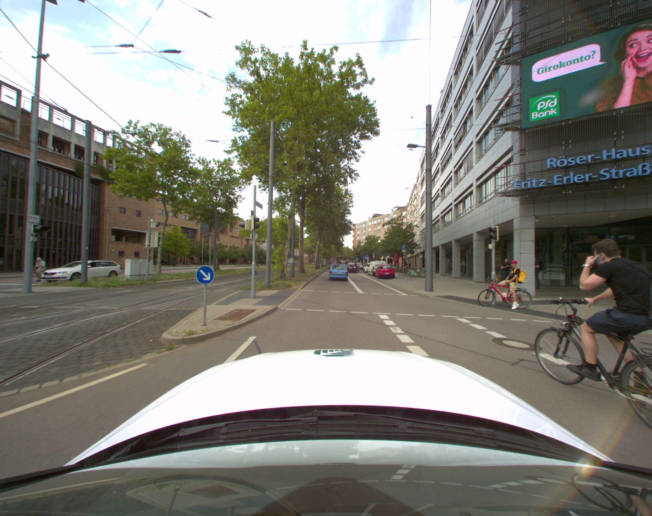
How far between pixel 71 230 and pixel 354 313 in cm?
4012

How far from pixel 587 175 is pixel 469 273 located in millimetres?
18674

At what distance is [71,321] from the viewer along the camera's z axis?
6.36 meters

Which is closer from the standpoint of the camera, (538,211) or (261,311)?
(261,311)

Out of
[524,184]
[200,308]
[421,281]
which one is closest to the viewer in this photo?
[200,308]

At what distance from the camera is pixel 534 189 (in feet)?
36.5

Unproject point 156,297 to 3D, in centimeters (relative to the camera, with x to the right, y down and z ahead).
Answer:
(-779, 180, 1090)

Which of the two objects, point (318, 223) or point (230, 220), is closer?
point (230, 220)

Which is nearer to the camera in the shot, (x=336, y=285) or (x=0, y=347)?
(x=0, y=347)

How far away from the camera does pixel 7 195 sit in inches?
949

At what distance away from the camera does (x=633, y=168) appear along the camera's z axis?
9.23m

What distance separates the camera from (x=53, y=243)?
27.9m

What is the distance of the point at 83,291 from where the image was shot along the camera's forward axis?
485 inches

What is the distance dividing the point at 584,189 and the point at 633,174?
1.69 m

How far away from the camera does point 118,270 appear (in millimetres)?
19860

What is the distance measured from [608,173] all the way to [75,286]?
25.8 m

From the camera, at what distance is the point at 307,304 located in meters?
8.86

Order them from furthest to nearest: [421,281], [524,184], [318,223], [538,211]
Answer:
[318,223] → [421,281] → [538,211] → [524,184]

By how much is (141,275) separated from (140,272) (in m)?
0.16

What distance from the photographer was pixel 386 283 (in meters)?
19.4

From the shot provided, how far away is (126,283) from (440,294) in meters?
19.1

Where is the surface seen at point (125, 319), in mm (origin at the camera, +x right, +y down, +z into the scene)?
(-5614, 1684, 6664)

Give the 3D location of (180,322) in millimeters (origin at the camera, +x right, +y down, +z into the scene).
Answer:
(-3879, 1684, 6298)
